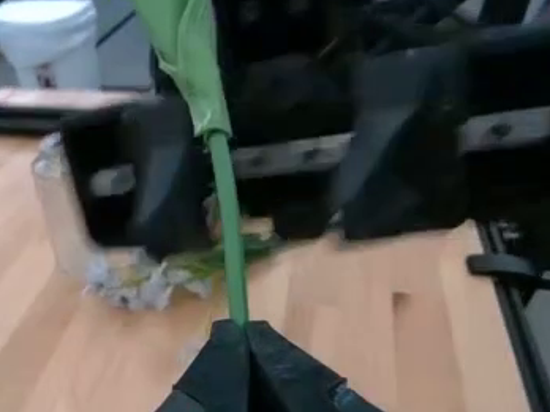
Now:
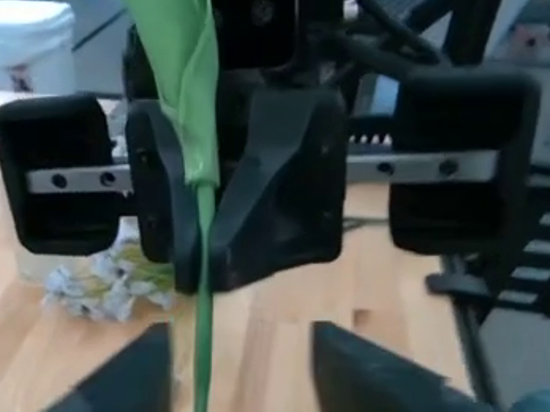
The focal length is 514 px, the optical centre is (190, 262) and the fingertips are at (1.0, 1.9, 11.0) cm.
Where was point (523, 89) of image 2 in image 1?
out of view
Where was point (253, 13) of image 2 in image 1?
[291, 2]
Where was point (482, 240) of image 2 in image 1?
[544, 201]
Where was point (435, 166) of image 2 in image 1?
[487, 129]
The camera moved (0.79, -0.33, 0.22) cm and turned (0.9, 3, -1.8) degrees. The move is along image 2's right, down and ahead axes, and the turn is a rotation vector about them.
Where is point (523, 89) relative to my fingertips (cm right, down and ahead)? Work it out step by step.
In image 1: out of view, so can't triangulate
Depth ≈ 15.6 cm
Right of the camera ≈ 10.3 cm
Down from the camera ≈ -5.3 cm
From the fingertips = (right, down, depth) − fingertips = (10.3, -5.3, 15.6) − (1.0, 1.9, 11.0) = (9.3, -7.2, 4.6) cm
Is that point where the fingertips would close? no
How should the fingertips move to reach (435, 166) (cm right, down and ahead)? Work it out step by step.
In image 1: (487, 129)
Lens distortion: small
Without the rotation = (487, 129) rotated by (-0.9, -3, 1.8) degrees = (455, 150)
Shift in x = 455 − 435 = 20 px
Pixels from centre = 455 − 190 = 265 px
Depth = (focal length × move right − pixels from centre × move ahead) ÷ shift = (514 × 0.79 − 265 × 0.22) ÷ 20 = (406.06 − 58.3) ÷ 20 = 347.76 ÷ 20 = 17.4 cm
Right of the camera = (x − centre x) × depth ÷ focal length = (435 − 190) × 17.4 ÷ 514 = 8.3 cm
Down from the camera = (y − centre y) × depth ÷ focal length = (166 − 262) × 17.4 ÷ 514 = -3.2 cm
From the fingertips = (right, down, depth) − fingertips = (8.3, -3.2, 17.4) − (1.0, 1.9, 11.0) = (7.3, -5.1, 6.4) cm
Is that point where the fingertips would close? no
